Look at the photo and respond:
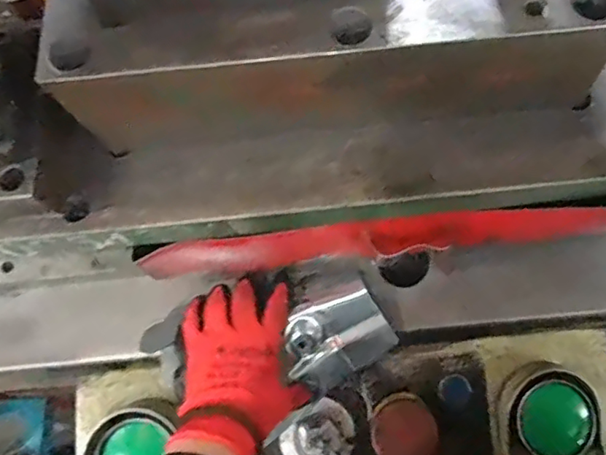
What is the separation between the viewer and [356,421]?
0.53 meters

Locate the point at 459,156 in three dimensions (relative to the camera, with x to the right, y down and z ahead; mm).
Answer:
(126, -57, 435)

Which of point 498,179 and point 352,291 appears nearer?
point 498,179

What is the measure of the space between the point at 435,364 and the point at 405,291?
0.240ft

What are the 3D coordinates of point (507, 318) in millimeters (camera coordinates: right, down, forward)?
(198, 86, 523)

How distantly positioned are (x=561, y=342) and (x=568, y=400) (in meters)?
0.05

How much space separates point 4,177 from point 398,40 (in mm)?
285

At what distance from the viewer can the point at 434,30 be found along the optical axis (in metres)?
0.34

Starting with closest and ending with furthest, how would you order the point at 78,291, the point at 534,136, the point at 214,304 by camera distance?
1. the point at 534,136
2. the point at 214,304
3. the point at 78,291

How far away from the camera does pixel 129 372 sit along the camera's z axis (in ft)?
1.88

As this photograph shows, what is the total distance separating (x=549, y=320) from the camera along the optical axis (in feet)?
1.69

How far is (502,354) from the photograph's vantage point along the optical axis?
0.52 meters

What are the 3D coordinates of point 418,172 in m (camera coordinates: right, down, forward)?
(0.094, -0.044, 0.441)

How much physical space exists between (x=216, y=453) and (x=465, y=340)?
25.2 cm

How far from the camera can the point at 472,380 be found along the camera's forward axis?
52.0 cm

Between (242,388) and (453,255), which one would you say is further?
(453,255)

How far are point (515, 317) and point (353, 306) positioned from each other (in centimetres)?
15.8

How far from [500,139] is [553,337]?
214 mm

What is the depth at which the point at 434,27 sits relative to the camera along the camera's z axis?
0.35 meters

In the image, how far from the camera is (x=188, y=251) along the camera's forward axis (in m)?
0.50

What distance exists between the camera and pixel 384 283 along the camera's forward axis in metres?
0.54

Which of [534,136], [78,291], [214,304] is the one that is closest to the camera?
[534,136]

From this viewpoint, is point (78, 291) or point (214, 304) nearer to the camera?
point (214, 304)
